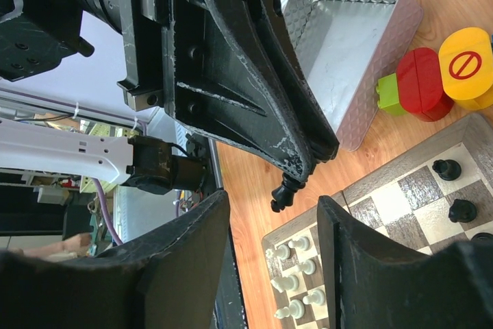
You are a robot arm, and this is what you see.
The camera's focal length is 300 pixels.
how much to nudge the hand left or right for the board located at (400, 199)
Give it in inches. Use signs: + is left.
-4.4
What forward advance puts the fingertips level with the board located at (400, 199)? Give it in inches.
2.6
